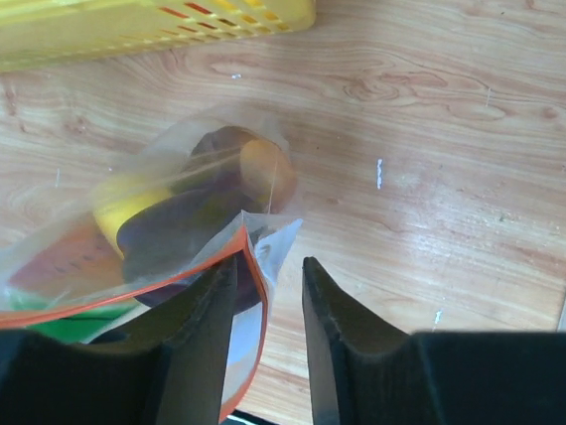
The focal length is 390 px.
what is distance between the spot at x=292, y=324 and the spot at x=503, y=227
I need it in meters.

0.216

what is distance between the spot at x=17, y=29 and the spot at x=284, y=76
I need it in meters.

0.199

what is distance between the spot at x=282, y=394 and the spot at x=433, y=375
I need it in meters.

0.426

